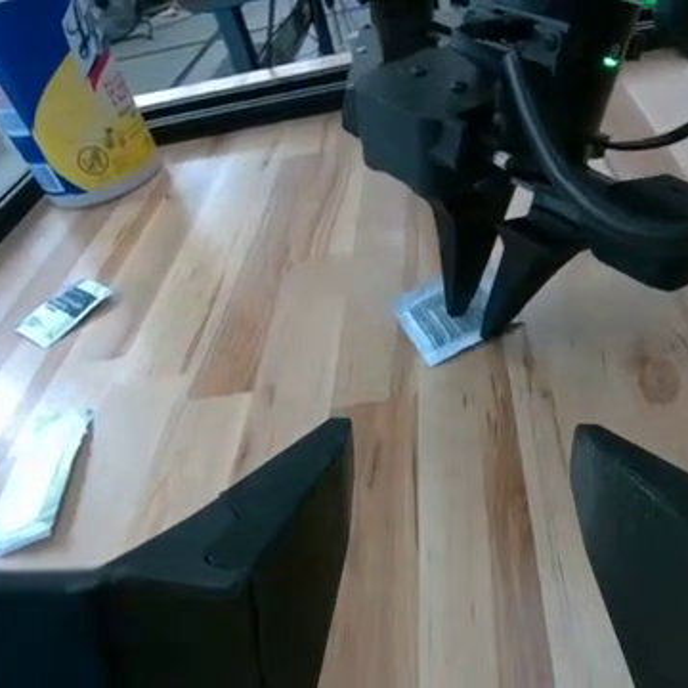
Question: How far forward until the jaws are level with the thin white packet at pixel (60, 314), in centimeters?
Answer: 29.5

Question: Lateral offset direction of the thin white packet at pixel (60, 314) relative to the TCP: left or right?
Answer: left

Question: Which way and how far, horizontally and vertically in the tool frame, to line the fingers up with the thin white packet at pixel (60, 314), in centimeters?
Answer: left by 25.0, down by 6.2

